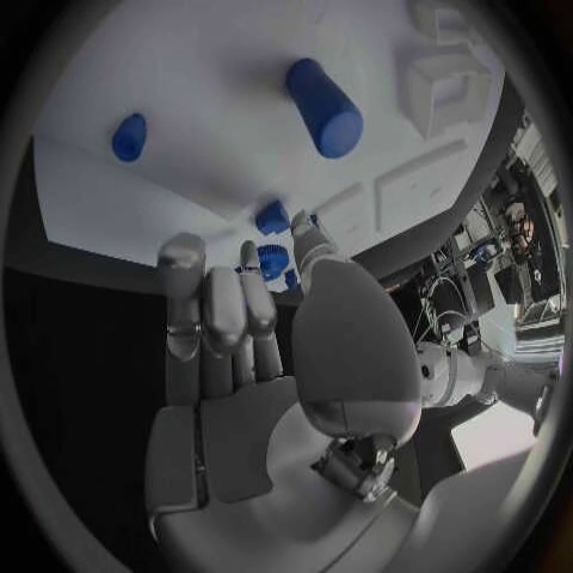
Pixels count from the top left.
[request] Does the spot at pixel [351, 214] appear deeper in the image than the spot at pixel [210, 260]? Answer yes or no.
[reply] No
[request] Does the spot at pixel [334, 180] appear deeper in the image than the spot at pixel [178, 183]? Answer yes or no.
[reply] Yes
[request] Does the spot at pixel [347, 252] appear deeper in the image than the spot at pixel [273, 156]? Answer yes or no.
[reply] Yes
[request] Could you work out the distance between the spot at pixel [408, 160] and the spot at pixel [273, 156]?
[reply] About 123 mm
[request] Quick check: how far is the spot at pixel [178, 183] from the spot at pixel [347, 252]?
[reply] About 246 mm
[request] Depth reading at the spot at pixel [408, 160]?
[reply] About 101 mm
